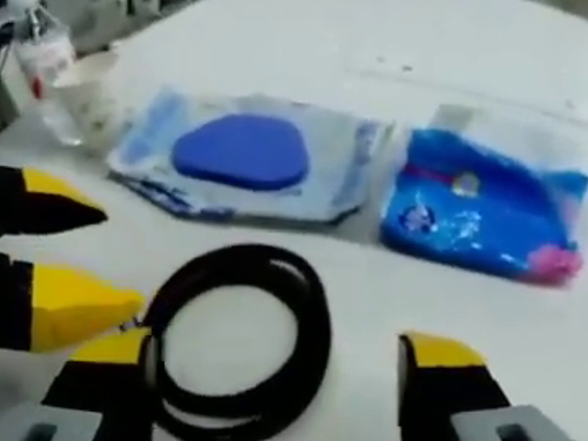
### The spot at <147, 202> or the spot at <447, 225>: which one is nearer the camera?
The spot at <447, 225>.

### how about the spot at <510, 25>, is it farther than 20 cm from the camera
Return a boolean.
True

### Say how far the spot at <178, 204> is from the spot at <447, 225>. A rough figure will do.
17 cm.

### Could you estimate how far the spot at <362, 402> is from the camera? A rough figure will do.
14 cm.

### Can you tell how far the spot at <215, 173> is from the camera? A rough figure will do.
24 cm.

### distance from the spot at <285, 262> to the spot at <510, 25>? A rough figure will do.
58 cm.

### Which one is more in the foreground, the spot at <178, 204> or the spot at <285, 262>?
The spot at <285, 262>.

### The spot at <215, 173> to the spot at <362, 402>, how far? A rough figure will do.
17 cm.

